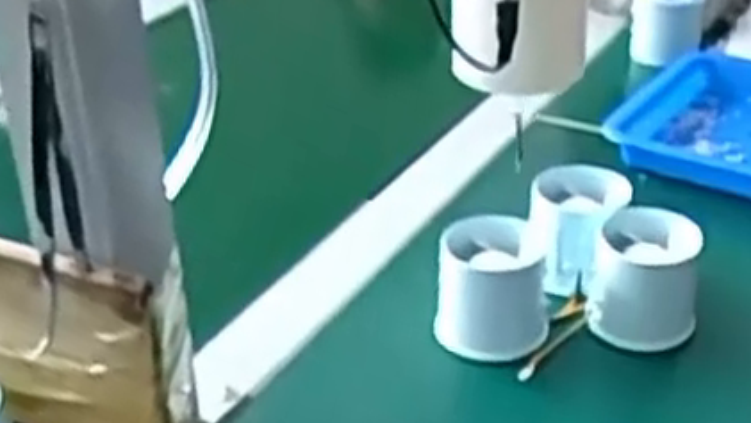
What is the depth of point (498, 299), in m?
0.58
